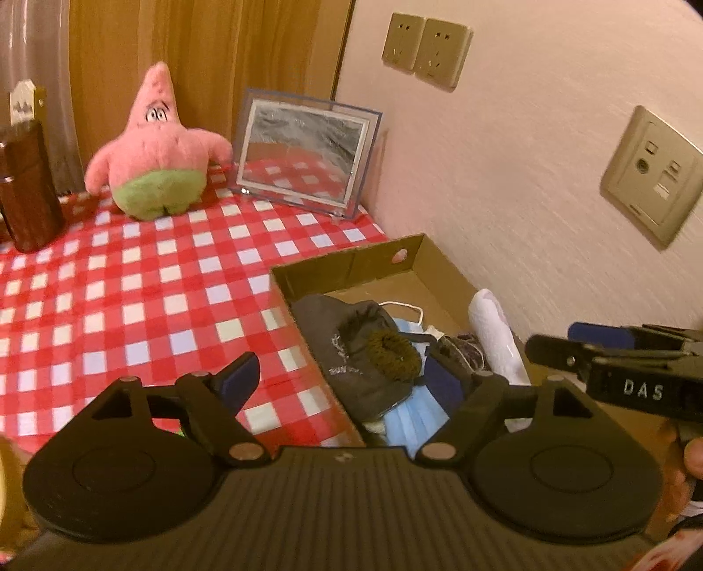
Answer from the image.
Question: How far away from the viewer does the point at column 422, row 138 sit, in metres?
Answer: 0.405 metres from the camera.

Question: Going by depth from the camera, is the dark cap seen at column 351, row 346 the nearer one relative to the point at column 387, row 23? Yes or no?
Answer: yes

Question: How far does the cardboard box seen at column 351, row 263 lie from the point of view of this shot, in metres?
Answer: Roughly 0.383 metres from the viewpoint.

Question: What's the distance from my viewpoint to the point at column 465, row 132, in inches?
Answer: Looks like 13.3 inches.

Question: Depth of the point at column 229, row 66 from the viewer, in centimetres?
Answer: Looks like 45.4 centimetres.

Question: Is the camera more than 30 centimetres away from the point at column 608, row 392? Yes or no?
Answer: no

